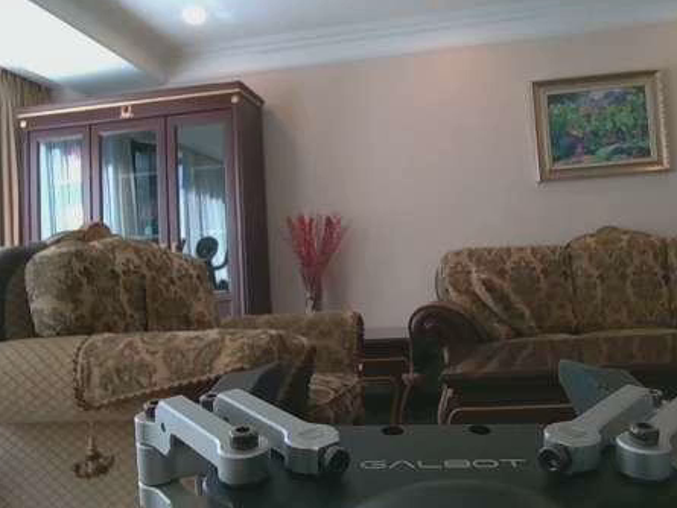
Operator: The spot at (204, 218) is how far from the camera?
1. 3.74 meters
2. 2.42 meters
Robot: 1. 3.74 meters
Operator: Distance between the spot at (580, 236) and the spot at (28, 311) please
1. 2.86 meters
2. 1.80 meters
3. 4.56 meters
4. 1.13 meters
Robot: 1. 2.86 meters
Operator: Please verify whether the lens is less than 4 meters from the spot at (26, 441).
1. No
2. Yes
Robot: 2. Yes
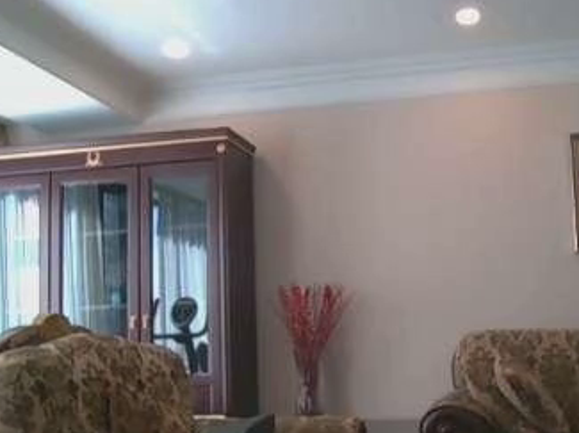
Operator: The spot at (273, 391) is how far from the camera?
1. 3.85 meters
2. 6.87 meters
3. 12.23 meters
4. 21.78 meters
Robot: 1. 3.85 meters
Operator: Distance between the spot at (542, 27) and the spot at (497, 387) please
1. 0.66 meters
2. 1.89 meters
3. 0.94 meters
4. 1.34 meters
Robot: 2. 1.89 meters
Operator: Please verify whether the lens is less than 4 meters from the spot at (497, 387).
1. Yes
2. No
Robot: 1. Yes
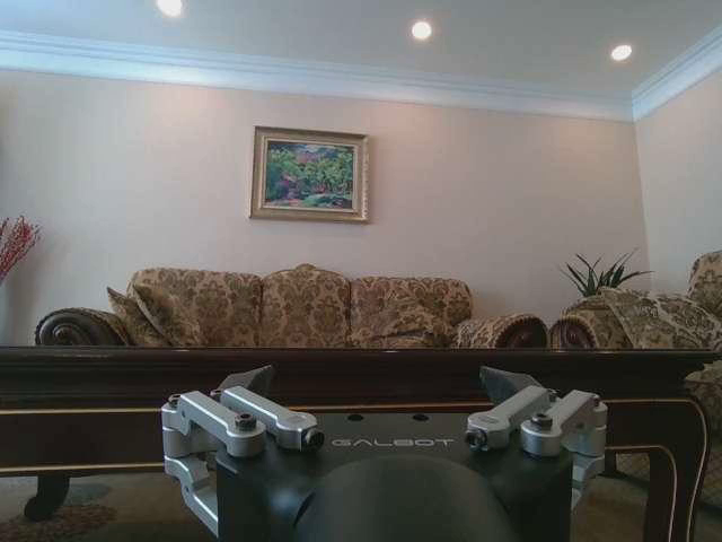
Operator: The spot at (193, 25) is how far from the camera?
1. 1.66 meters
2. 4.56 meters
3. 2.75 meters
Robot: 3. 2.75 meters
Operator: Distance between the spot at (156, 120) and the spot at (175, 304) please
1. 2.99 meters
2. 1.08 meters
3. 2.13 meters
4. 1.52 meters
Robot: 4. 1.52 meters
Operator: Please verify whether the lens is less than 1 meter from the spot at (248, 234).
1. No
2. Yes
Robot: 1. No
